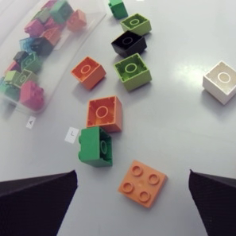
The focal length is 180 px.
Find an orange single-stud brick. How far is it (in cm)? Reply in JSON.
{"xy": [106, 113], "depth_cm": 18.7}
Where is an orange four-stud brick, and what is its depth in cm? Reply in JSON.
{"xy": [141, 184], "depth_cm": 14.5}
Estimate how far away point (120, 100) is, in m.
0.203
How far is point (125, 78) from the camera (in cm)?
20.0
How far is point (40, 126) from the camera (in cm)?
22.6
